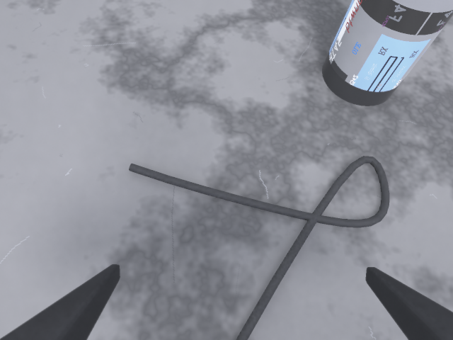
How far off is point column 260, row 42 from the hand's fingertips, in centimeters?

Around 19.0 cm, I'd say.

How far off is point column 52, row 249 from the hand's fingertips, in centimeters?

Around 10.4 cm, I'd say.

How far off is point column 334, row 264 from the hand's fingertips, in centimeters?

Around 7.4 cm, I'd say.

